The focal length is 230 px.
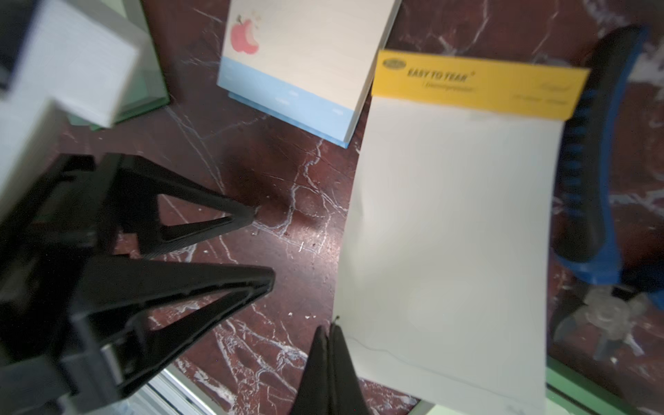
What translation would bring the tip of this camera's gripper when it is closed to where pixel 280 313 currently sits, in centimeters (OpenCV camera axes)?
(-4.0, 3.8, 10.7)

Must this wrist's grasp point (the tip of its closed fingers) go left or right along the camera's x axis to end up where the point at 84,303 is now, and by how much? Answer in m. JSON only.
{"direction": "left", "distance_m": 0.077}

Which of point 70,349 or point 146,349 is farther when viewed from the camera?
point 146,349

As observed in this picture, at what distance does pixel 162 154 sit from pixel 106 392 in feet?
0.51

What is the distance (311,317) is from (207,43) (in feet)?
0.68

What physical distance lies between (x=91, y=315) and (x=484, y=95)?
18.0cm

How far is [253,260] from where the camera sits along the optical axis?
19.6cm

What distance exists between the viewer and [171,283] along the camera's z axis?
0.304 feet

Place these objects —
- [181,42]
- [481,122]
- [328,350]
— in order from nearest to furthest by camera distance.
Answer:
[328,350] → [481,122] → [181,42]

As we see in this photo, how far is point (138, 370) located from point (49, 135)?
9.2 centimetres

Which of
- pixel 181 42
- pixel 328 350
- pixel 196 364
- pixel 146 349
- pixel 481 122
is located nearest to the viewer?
pixel 328 350

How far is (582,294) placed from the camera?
0.12m

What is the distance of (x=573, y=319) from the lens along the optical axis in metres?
0.13

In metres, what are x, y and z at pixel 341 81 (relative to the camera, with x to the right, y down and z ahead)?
(0.009, -0.063, 0.129)

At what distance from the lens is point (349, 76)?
0.419 feet

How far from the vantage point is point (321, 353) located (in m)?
0.08

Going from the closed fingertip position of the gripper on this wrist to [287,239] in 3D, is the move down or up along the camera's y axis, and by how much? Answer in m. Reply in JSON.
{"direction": "up", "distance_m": 0.025}

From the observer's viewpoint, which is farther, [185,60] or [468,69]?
[185,60]

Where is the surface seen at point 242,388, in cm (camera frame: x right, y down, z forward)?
(-8.7, 17.8, 24.0)

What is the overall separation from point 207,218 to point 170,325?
94 mm

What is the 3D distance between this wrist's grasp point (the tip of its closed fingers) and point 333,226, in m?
0.08

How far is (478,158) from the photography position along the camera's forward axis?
13.0 cm

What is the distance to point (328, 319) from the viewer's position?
7.48 inches

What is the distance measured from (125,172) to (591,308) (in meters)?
0.26

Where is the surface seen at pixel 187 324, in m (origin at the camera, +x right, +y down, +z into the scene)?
(-0.071, 0.057, 0.119)

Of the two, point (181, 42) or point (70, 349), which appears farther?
point (181, 42)

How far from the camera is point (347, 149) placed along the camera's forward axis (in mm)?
153
